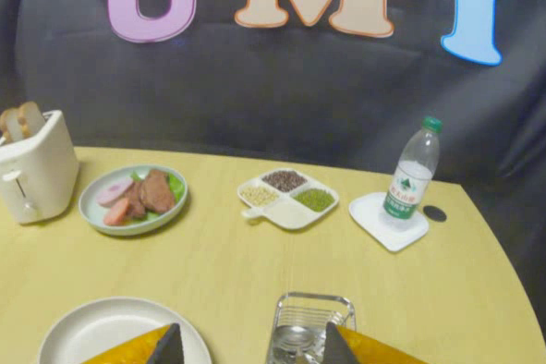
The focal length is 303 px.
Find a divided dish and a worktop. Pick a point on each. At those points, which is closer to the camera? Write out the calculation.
Divided dish: pixel (287, 200), depth ≈ 54.5 cm
Worktop: pixel (221, 255), depth ≈ 44.9 cm
Comparison: 44.9 < 54.5
Answer: worktop
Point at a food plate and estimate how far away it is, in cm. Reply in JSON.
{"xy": [134, 198], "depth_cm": 50.6}
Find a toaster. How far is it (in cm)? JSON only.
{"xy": [30, 166], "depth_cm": 40.2}
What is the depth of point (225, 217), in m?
0.518
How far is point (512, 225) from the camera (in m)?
0.645
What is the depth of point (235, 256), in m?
0.448
